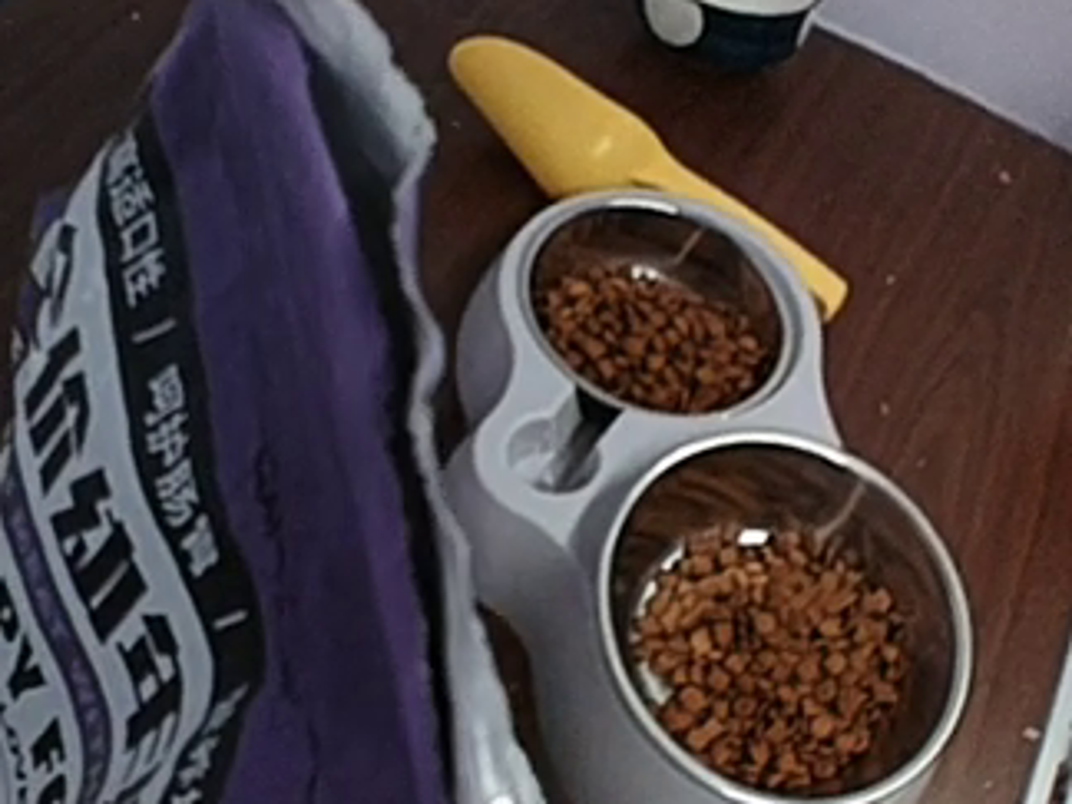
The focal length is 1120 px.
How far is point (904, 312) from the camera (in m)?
0.538
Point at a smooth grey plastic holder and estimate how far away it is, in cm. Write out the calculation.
Pixel: (577, 491)
Edges: (500, 613), (864, 465)
Size in pixels = √((864 − 500)² + (613 − 465)²) = 393 px
Physical size ≈ 14.6 cm
Depth = focal length × physical size / size in pixels = 1120 × 14.6 / 393 = 41.6 cm
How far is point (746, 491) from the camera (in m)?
0.407
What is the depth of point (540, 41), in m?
0.633
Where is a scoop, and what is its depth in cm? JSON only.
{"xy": [577, 143], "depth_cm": 51.3}
